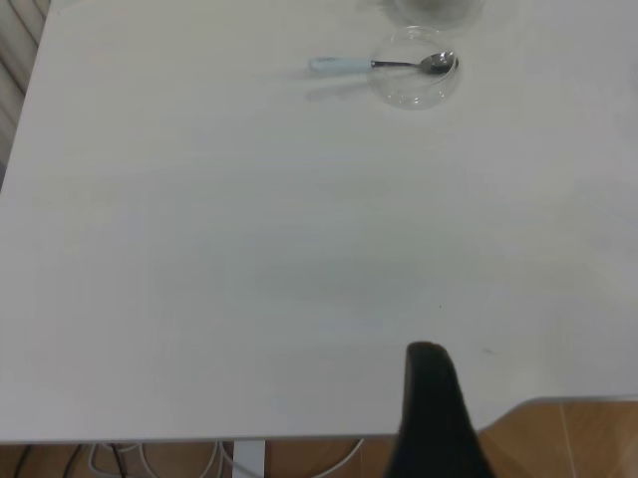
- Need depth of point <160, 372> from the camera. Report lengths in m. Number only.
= 0.466
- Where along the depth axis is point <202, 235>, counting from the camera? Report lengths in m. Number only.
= 0.516
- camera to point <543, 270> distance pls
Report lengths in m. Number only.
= 0.489
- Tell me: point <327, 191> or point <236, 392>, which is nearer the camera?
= point <236, 392>
